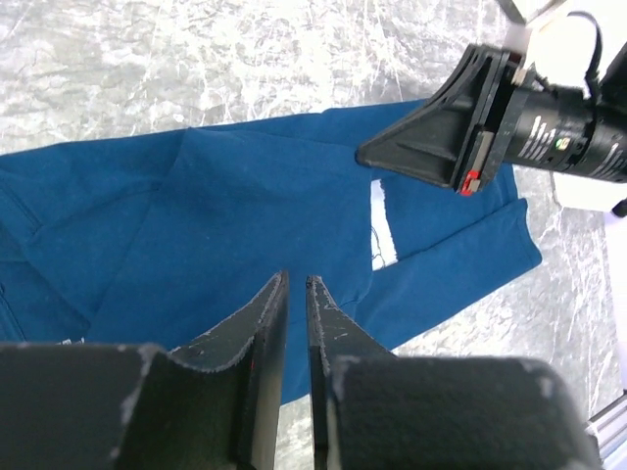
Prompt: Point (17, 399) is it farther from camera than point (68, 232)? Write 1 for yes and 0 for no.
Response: 0

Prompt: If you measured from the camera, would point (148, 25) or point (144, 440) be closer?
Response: point (144, 440)

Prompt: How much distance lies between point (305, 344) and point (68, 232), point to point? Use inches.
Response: 7.8 inches

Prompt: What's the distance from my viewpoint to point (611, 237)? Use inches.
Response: 29.0 inches

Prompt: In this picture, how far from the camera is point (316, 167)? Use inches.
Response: 13.6 inches

